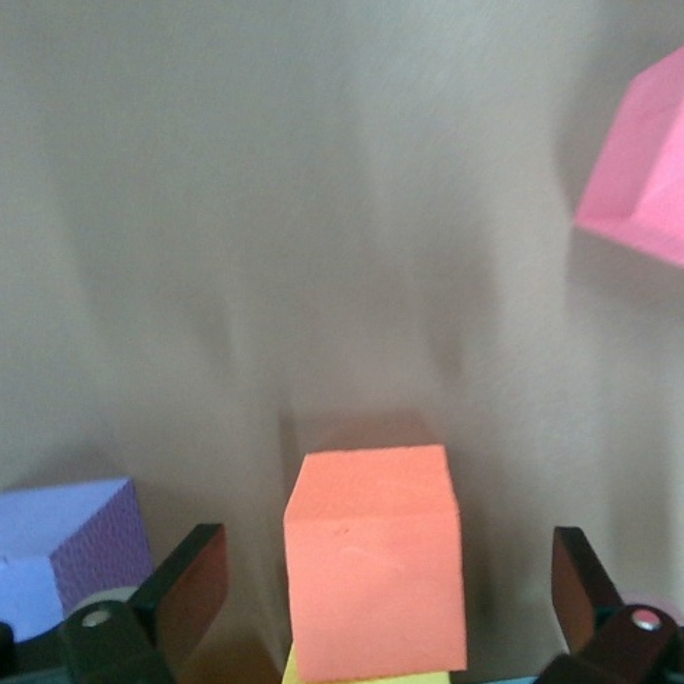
A gripper heading camera-right to come level with the purple block located at (43,549) halts here. Which error is this, overshot or stopped short?
Answer: overshot
The purple block located at (43,549) lands on which side, right or left, if the image is flipped top-to-bottom?
Answer: left
